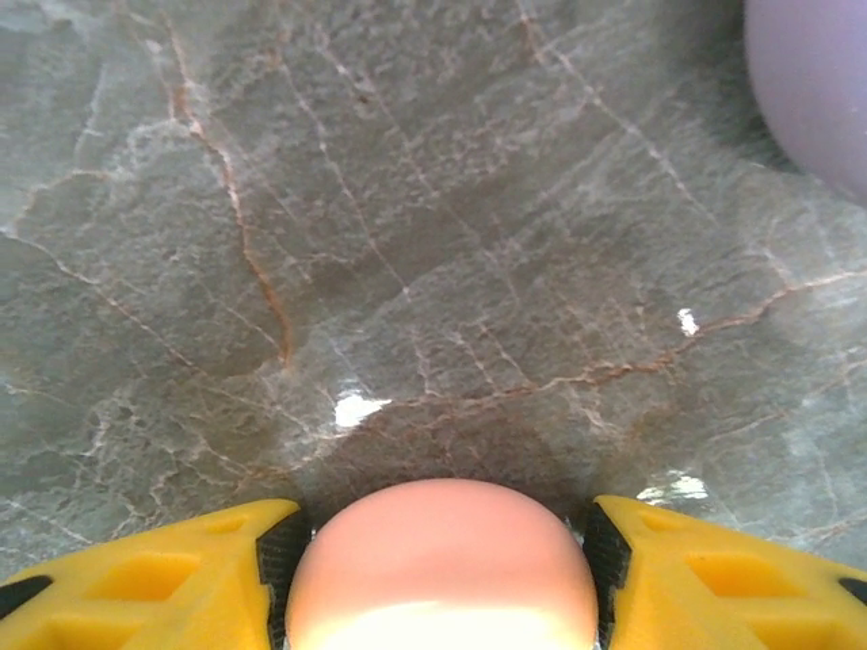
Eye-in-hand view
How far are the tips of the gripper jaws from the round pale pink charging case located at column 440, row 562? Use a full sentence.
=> The round pale pink charging case located at column 440, row 562 is located 0.7 in from the end effector's fingertips.
